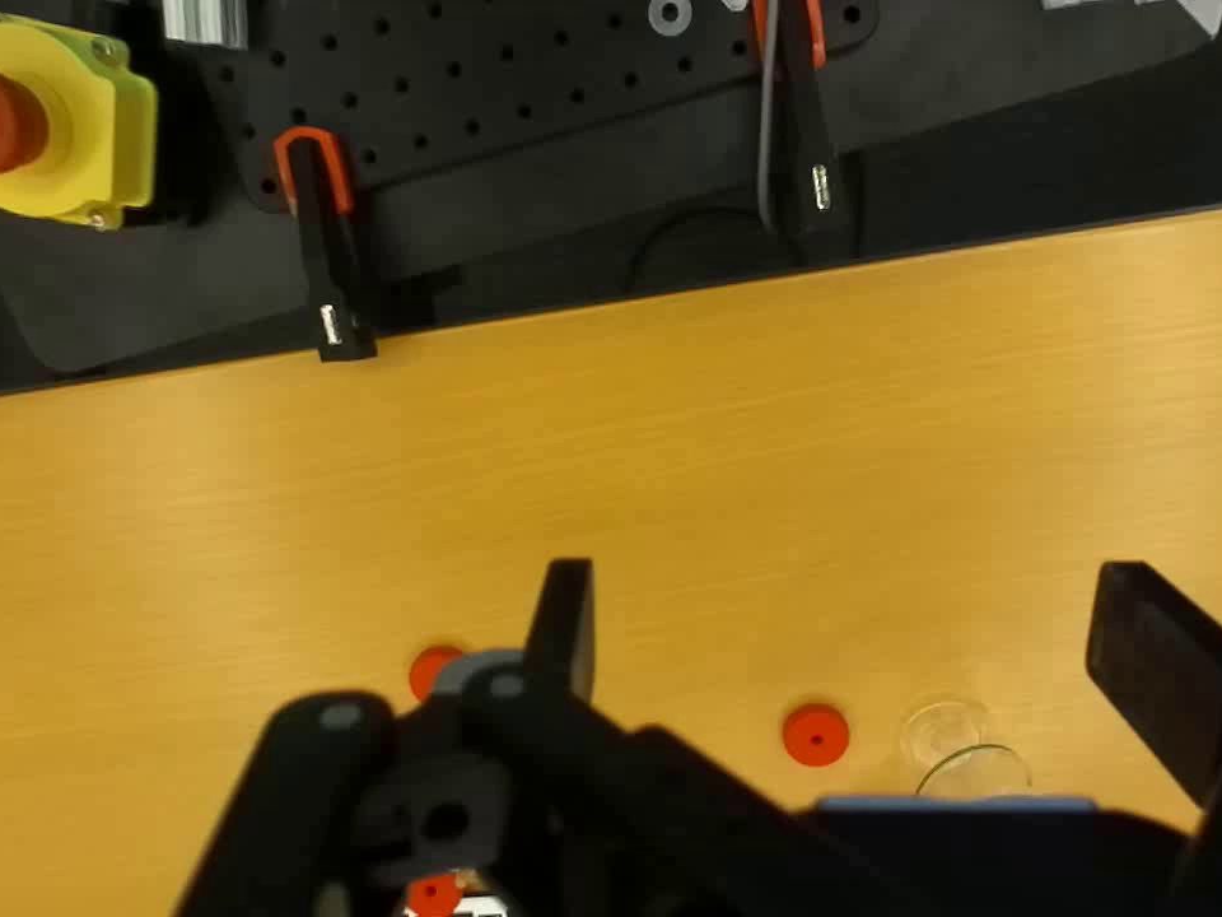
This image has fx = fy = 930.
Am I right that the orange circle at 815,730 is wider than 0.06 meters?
No.
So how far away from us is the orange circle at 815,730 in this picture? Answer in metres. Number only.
0.532
